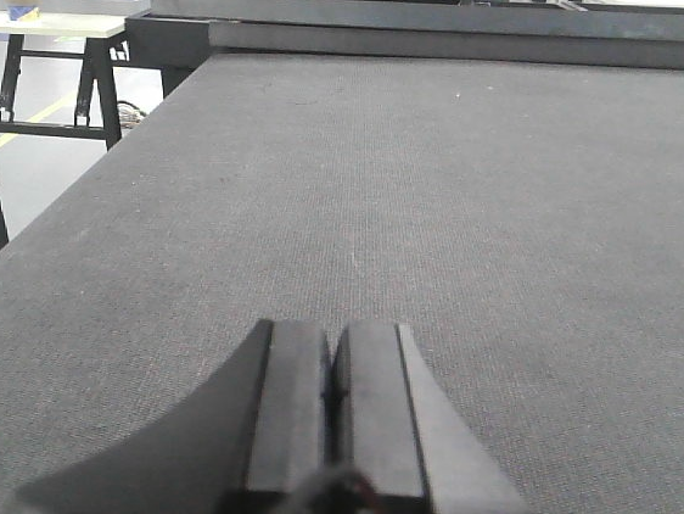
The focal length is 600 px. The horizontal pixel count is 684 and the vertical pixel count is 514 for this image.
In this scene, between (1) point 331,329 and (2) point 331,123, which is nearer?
(1) point 331,329

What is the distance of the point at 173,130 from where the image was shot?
659 mm

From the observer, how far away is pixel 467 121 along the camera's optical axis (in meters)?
0.727

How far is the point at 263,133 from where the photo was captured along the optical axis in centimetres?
67.1

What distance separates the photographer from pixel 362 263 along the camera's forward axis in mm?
392

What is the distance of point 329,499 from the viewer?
0.255 ft

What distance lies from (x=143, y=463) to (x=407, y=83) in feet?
3.463

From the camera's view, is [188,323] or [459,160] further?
[459,160]

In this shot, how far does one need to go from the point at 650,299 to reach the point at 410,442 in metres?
0.336

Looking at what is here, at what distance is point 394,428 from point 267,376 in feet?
0.073

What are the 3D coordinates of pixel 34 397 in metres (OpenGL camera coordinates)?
(-0.140, -0.064, -0.273)

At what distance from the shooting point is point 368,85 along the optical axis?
1.018 meters

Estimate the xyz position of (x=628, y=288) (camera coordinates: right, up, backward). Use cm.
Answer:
(17.6, -1.9, -38.1)

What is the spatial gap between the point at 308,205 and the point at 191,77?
832 mm

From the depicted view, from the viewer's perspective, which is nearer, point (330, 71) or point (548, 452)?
point (548, 452)

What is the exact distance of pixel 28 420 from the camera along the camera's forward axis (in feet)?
0.853

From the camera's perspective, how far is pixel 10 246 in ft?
1.515
